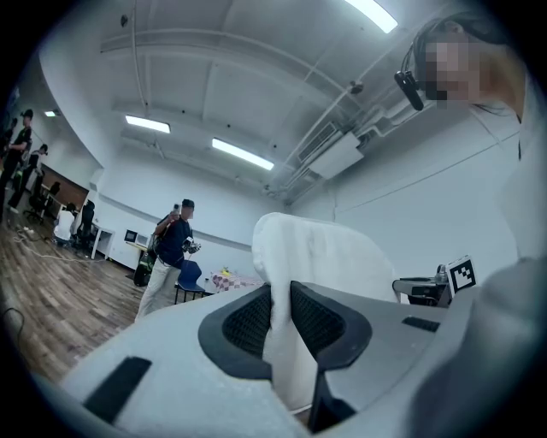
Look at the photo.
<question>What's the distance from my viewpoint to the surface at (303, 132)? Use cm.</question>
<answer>215.9 cm</answer>
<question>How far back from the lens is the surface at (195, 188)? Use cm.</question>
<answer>295.8 cm</answer>
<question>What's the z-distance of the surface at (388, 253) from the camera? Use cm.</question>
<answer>130.9 cm</answer>
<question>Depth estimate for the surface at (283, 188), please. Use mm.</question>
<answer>3352 mm</answer>
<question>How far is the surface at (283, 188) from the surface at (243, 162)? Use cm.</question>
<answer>122.3 cm</answer>
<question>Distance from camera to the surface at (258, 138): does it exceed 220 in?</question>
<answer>No</answer>
